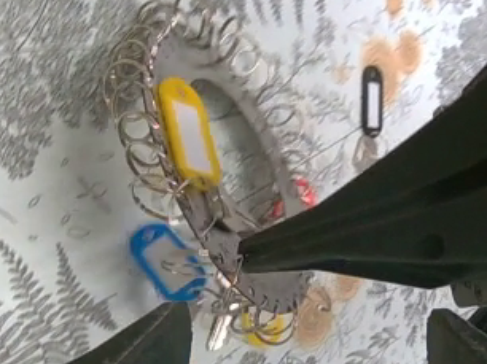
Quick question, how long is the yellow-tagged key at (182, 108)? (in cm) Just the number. 4.5
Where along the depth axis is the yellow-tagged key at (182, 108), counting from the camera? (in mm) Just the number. 238
